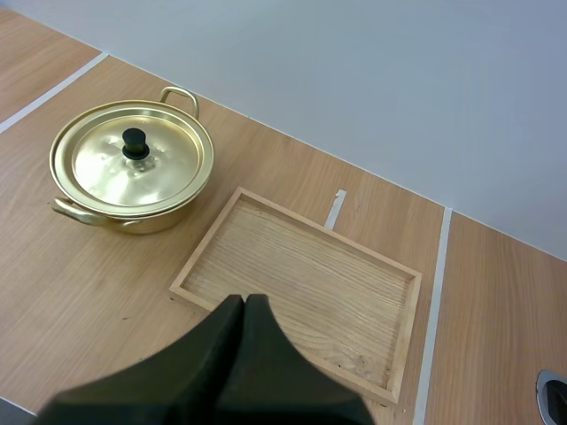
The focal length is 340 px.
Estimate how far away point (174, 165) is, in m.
0.38
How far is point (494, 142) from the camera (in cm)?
42.0
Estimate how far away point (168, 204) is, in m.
0.35
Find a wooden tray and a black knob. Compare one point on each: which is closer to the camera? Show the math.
Wooden tray: pixel (343, 301), depth ≈ 40.6 cm
Black knob: pixel (135, 150), depth ≈ 36.2 cm
Depths: 36.2 < 40.6
Answer: black knob
